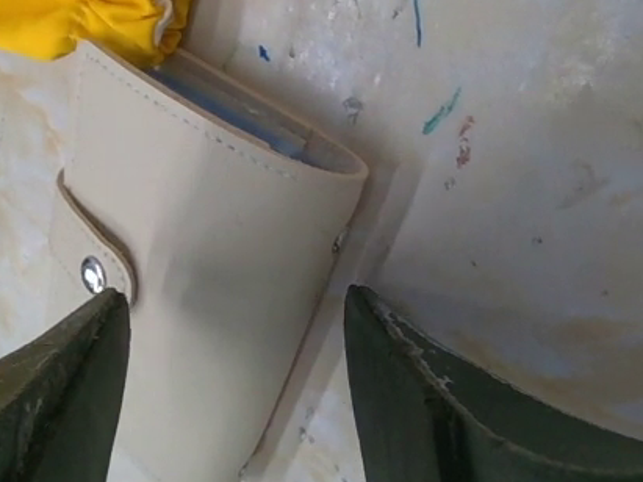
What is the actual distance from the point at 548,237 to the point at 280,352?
0.063 meters

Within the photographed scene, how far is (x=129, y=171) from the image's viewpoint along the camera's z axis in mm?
151

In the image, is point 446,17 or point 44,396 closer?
point 44,396

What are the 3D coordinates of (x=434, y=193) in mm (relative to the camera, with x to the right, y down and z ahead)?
(22, -10, 137)

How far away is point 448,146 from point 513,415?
62 millimetres

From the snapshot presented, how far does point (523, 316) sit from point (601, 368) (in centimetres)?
1.6

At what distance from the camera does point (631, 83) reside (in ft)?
0.371

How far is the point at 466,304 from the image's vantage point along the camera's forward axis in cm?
13.9

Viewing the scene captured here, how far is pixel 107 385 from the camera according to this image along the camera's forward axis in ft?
0.394

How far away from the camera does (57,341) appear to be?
10.5cm

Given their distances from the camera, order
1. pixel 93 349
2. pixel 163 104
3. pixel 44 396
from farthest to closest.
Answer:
pixel 163 104
pixel 93 349
pixel 44 396

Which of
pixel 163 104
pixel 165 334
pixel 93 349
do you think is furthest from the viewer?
pixel 165 334

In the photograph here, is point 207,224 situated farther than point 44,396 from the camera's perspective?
Yes

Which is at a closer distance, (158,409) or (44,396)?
(44,396)

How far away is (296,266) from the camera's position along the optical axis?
0.463 feet

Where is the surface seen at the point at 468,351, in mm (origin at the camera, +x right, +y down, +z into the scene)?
(29, 22, 142)

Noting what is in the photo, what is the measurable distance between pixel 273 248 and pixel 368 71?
0.134 feet

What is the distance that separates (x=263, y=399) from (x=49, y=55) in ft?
0.326

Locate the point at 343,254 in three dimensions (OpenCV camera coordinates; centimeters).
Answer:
(0.4, 0.3, 15.3)

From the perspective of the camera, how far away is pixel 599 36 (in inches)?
4.47

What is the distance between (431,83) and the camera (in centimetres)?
13.1

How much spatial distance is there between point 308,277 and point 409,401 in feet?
0.166

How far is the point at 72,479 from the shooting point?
0.325ft
